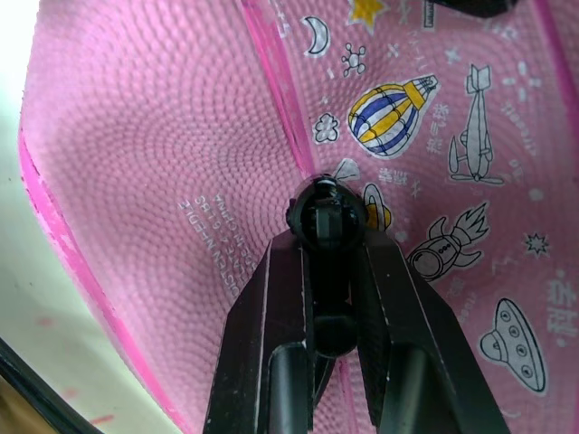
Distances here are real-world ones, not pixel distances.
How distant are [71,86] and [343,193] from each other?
0.06m

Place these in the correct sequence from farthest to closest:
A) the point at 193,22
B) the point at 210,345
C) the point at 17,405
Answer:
the point at 17,405
the point at 210,345
the point at 193,22

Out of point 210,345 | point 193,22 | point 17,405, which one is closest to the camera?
point 193,22

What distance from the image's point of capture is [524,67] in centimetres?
6.7

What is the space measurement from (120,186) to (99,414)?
0.14m

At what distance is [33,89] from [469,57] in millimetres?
90

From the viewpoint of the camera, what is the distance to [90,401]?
164 millimetres

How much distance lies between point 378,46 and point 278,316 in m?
0.06

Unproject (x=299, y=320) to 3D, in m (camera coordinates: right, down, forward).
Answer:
(0.002, 0.018, 0.062)

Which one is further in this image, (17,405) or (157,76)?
(17,405)

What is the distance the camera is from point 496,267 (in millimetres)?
81

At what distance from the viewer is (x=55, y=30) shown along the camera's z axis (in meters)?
0.07

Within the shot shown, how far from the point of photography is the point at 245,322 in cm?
6.4

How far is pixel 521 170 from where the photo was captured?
0.241 ft

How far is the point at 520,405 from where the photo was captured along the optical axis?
0.243 feet

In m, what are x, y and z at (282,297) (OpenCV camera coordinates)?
(-0.001, 0.015, 0.066)

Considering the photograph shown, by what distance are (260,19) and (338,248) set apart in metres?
0.05

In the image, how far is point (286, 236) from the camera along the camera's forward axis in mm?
87

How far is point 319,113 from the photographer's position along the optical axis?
0.09 metres

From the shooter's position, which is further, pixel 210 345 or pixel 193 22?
pixel 210 345

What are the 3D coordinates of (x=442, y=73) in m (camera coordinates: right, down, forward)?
(0.033, -0.031, 0.077)

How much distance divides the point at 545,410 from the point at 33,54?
128mm

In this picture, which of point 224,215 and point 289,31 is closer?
point 289,31
